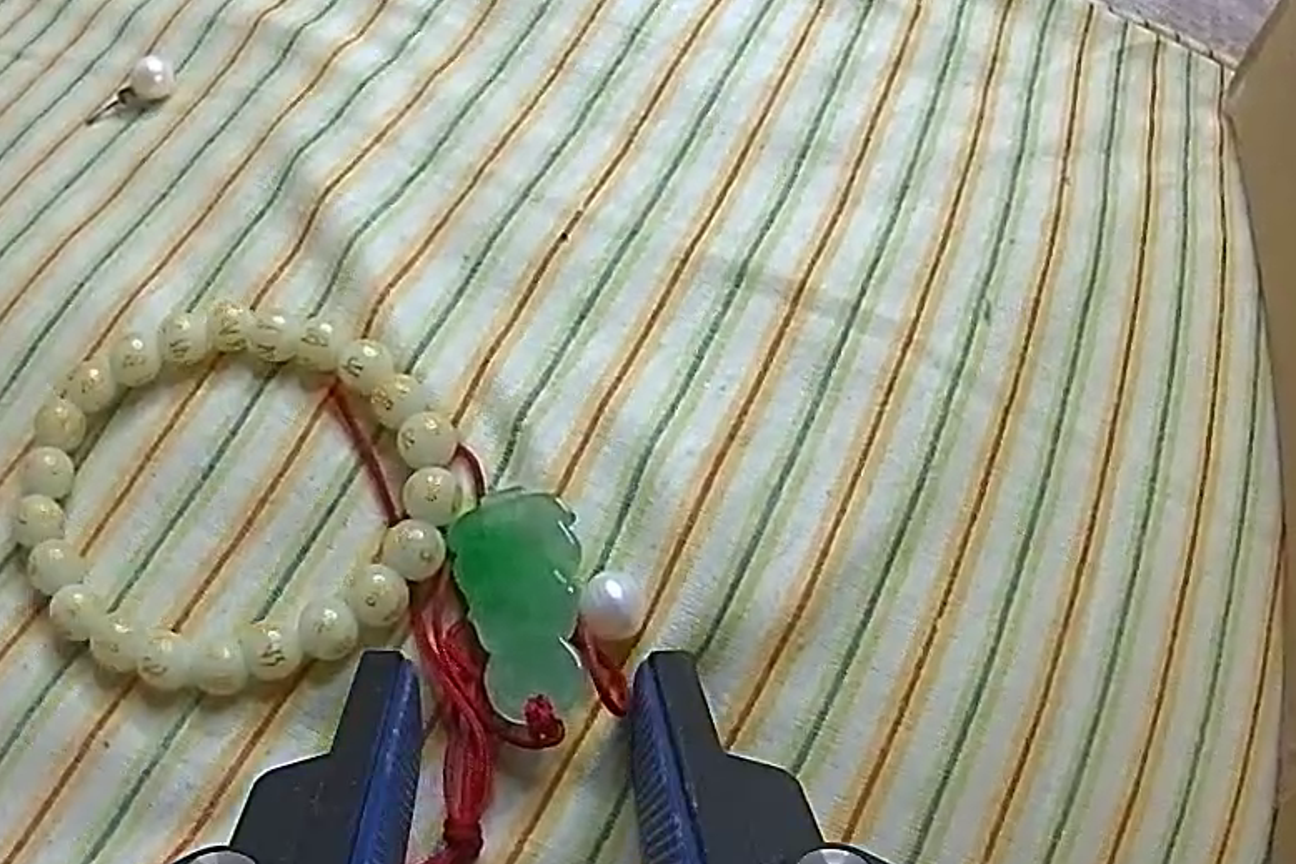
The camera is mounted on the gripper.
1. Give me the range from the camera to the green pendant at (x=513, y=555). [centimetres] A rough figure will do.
13 cm
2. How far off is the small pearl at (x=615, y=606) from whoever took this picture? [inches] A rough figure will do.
5 in
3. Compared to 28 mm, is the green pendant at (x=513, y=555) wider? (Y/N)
N
